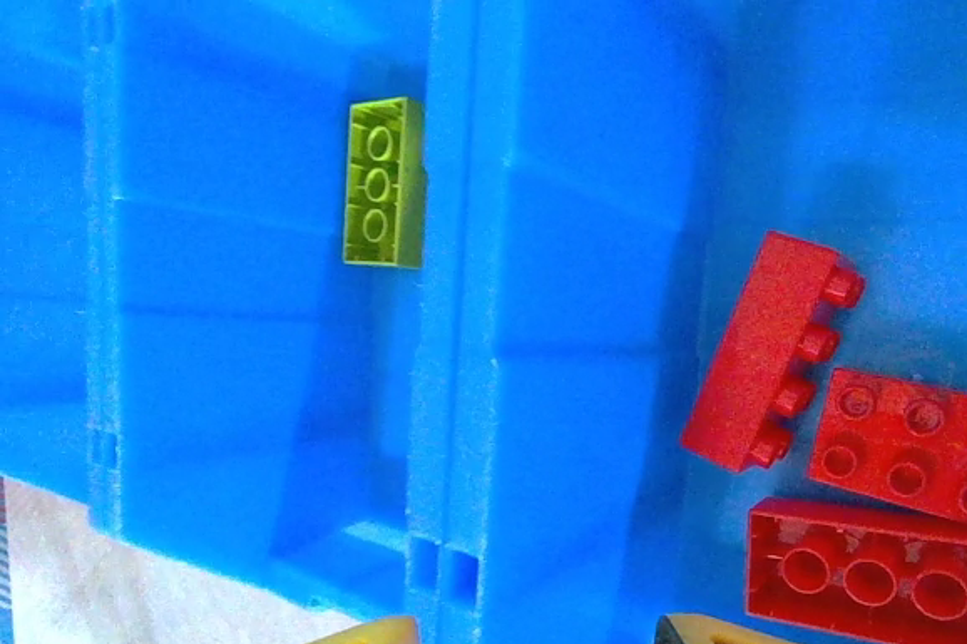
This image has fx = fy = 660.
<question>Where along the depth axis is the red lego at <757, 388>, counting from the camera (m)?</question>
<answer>~0.177 m</answer>
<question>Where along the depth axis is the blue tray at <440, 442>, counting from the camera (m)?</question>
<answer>~0.137 m</answer>
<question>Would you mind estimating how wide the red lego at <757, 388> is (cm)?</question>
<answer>~2.5 cm</answer>
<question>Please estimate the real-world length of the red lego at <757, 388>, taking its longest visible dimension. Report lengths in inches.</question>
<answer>~2.5 in</answer>
